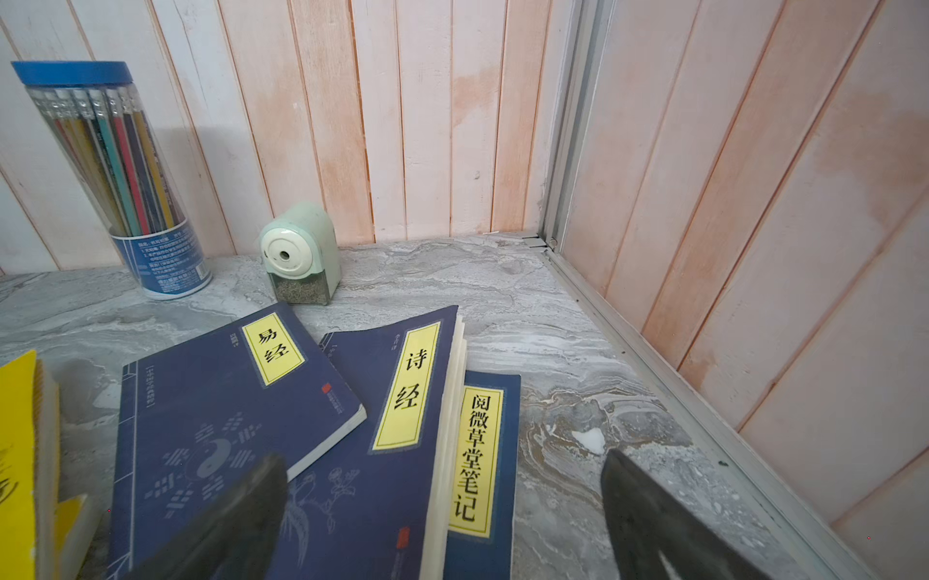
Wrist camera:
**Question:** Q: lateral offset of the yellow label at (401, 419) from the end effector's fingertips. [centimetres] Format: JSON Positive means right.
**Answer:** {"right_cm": -2.8}

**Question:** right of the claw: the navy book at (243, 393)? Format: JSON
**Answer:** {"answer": false}

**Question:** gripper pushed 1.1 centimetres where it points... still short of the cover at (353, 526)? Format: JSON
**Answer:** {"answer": true}

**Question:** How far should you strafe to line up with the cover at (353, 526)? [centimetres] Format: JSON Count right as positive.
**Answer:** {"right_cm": -4.4}

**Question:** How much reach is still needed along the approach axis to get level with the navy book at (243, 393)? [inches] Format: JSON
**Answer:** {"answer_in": 4.6}

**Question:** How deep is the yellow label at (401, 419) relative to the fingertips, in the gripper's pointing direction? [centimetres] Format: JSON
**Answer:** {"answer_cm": 7.5}

